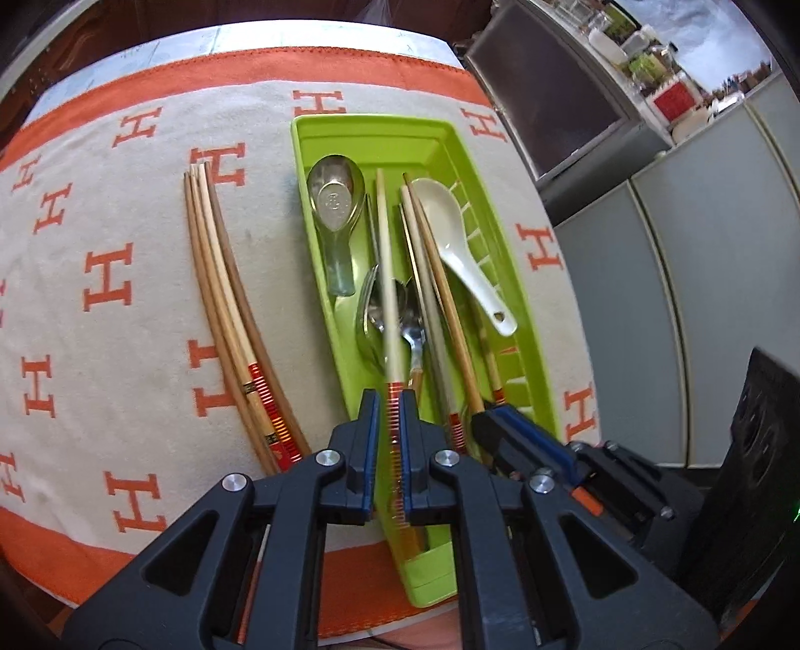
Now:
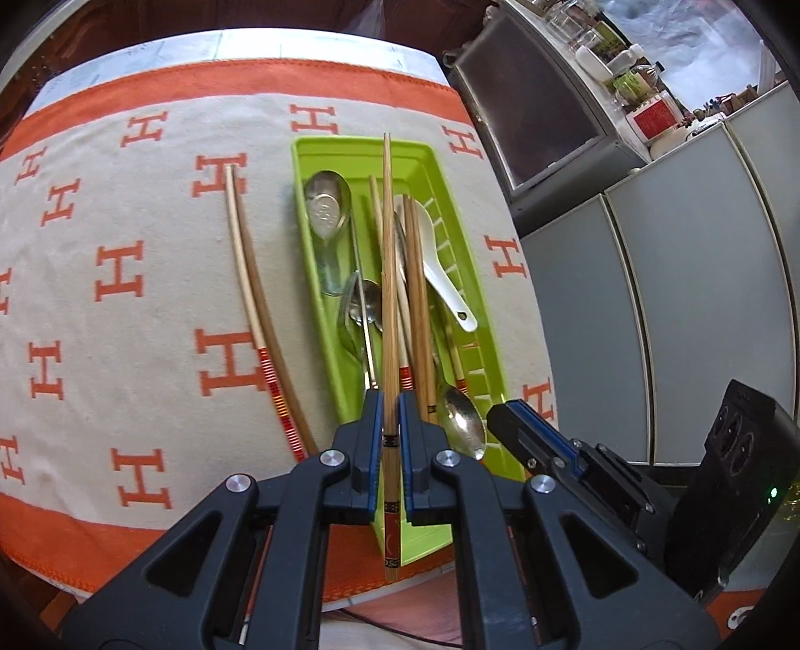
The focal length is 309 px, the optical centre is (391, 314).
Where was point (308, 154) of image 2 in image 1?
[311, 136]
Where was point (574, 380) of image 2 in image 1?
[607, 380]
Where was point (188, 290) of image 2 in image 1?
[179, 296]
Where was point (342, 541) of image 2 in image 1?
[361, 572]
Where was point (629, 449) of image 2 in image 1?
[664, 452]
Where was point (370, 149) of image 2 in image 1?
[383, 128]
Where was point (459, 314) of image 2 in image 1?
[495, 314]
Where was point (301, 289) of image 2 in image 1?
[309, 290]
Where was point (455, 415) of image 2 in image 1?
hidden
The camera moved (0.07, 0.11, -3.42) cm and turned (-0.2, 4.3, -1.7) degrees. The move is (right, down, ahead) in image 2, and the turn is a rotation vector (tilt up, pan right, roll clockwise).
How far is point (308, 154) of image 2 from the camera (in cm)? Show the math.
Match in image 1: (311, 136)
Lens distortion: too large to triangulate
Estimated depth ≈ 20.1 cm
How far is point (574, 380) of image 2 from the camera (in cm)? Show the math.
Match in image 1: (607, 380)
Lens distortion: too large to triangulate
Estimated depth ≈ 57.0 cm
